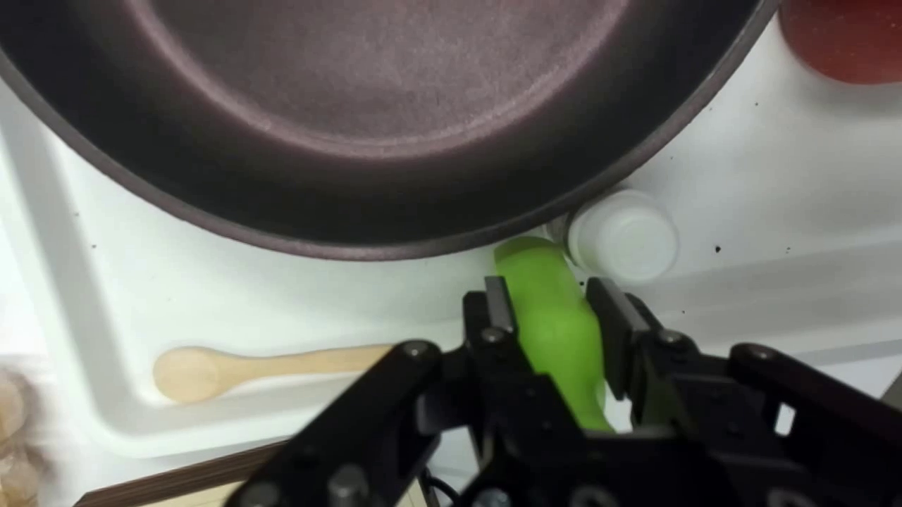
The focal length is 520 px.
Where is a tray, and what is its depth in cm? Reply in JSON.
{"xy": [775, 180], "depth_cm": 24.2}
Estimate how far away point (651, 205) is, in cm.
18.4
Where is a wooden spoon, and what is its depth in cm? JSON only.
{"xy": [199, 372], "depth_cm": 26.5}
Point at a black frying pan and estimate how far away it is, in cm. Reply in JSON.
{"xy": [346, 129], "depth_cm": 23.8}
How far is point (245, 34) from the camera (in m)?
0.232
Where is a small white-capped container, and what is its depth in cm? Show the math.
Pixel: (618, 236)
Edges: (596, 200), (638, 284)
Size in the image = sqrt((638 - 596)**2 + (284 - 200)**2) = 94 px
Actual size ~ 3.3 cm
Distance from the camera = focal length * actual size / size in the image = 520 * 3.3 / 94 = 18.3 cm
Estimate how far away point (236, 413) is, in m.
0.254
